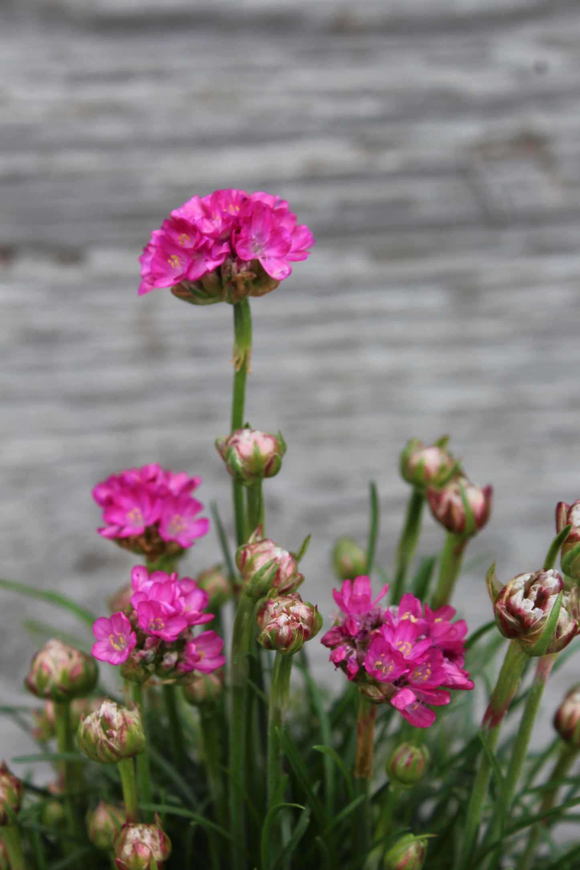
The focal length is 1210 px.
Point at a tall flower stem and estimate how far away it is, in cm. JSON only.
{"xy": [239, 397], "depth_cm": 16.1}
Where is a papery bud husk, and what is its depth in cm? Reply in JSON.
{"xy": [227, 283], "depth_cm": 15.6}
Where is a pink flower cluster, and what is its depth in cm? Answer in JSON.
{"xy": [224, 239], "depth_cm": 15.5}
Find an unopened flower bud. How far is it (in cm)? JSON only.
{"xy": [61, 672], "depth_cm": 17.3}
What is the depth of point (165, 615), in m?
0.152
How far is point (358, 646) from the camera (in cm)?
14.9
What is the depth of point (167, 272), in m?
0.160
